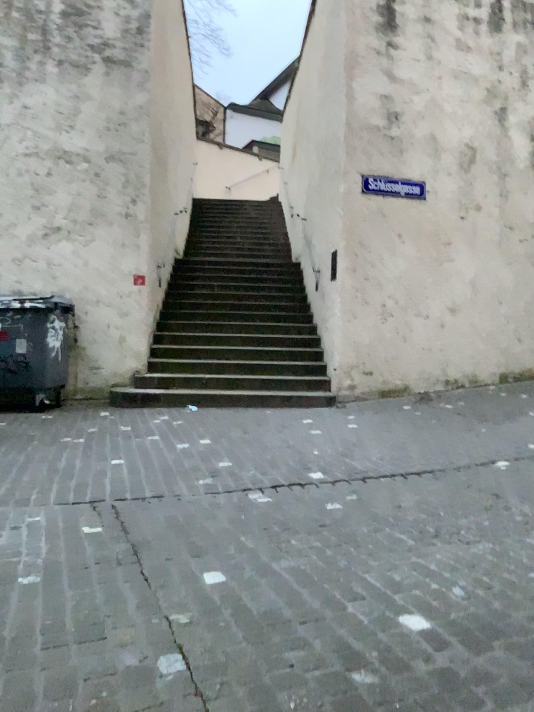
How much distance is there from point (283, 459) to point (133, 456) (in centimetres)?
125

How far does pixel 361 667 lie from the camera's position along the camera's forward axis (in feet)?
6.01

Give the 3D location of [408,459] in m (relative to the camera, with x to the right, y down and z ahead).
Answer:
(1.20, 0.93, 4.96)

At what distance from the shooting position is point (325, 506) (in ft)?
12.1

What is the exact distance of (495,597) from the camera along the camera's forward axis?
2.34 metres

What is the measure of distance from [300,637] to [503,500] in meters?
2.23

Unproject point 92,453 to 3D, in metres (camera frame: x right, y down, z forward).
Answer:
(-1.45, 0.88, 4.93)

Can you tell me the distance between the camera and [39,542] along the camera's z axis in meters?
2.92

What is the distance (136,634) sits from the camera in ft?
6.56

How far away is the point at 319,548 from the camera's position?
2.91m

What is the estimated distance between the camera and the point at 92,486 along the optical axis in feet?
13.1

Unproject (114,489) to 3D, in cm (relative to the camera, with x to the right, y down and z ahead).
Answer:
(-101, 94, 395)

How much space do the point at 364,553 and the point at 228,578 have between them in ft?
2.35

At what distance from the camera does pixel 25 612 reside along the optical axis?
7.06 feet

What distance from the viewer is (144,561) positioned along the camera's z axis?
2.67 m

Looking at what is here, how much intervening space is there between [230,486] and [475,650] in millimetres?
2364

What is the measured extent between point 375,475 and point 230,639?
8.81 feet
